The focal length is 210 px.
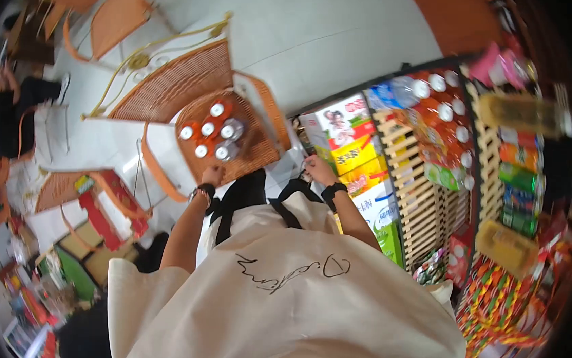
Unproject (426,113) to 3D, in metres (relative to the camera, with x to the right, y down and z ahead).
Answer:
(0.398, -0.183, 0.466)

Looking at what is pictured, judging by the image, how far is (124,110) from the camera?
1.491 ft

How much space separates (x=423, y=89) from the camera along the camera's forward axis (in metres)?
0.374

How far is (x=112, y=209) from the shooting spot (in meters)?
0.910

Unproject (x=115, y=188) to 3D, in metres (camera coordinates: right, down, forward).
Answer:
(-0.865, 0.048, 0.800)

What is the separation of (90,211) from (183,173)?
28.12 inches

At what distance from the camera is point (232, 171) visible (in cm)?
94.1

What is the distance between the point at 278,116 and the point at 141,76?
0.473 meters

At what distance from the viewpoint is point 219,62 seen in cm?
52.4

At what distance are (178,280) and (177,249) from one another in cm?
16.1

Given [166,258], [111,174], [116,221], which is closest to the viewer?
[166,258]

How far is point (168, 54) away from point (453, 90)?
83.7cm

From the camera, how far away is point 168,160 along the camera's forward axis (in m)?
1.295

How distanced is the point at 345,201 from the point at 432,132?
1.214ft

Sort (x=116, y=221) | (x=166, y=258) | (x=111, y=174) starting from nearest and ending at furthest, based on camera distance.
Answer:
(x=166, y=258) → (x=111, y=174) → (x=116, y=221)

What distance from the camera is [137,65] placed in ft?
1.095

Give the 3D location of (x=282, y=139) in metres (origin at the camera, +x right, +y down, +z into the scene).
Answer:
(-0.011, -0.146, 0.764)

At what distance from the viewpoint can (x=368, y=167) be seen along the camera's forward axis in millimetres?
755

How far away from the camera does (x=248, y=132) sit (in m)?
0.895

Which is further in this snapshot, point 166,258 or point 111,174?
point 111,174

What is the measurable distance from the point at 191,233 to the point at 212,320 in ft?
0.942
